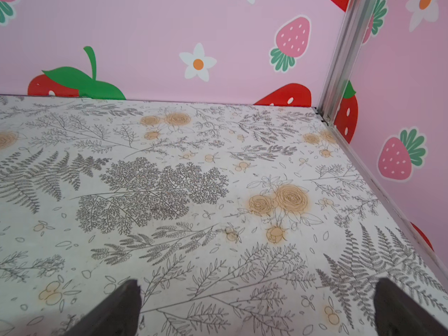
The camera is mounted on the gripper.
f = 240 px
Query: If we only count the gripper's forward direction, how far is the big red strawberry at (293, 95) from the fingertips? Roughly is fine. Answer in a sentence.
Result: The fingertips would come level with the big red strawberry at (293, 95) after a forward move of 44 centimetres.
Query: If we only count the gripper's forward direction, how far is the paler strawberry at (402, 153) from the fingertips? Roughly is fine. Answer in a sentence.
Result: The fingertips would come level with the paler strawberry at (402, 153) after a forward move of 26 centimetres.
Query: How far left/right must the TCP travel to sit in line with the paler strawberry at (402, 153)? Roughly is fine. Answer in a sentence.
Result: Laterally, the paler strawberry at (402, 153) lies away from the gripper tips by 22 centimetres right.
Query: The big red strawberry at (293, 95) on the left side of the tool?
Result: No.
